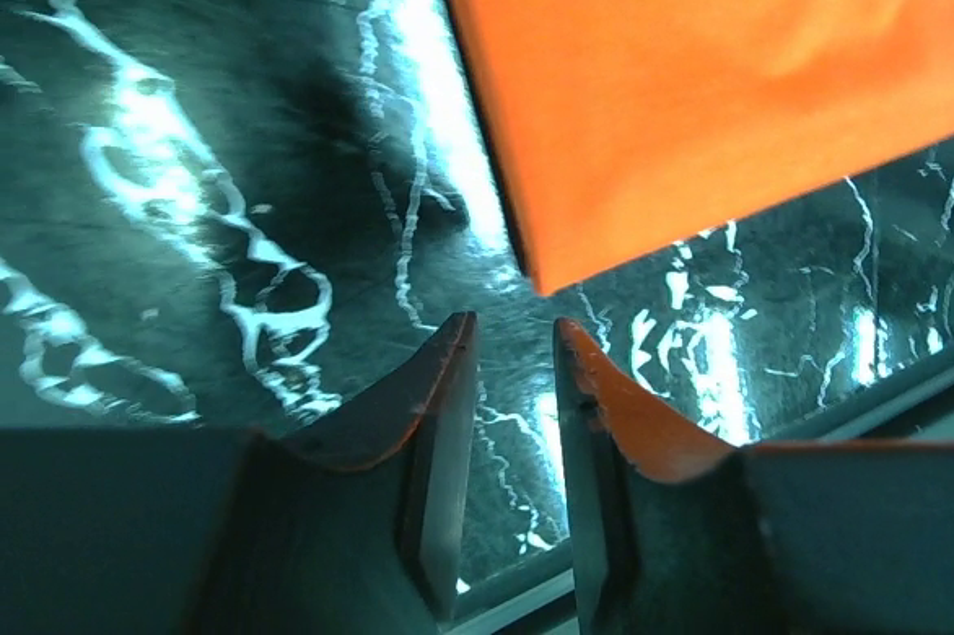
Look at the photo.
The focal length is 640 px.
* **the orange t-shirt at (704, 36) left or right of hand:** right
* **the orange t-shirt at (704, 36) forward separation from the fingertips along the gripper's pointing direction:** 3 inches
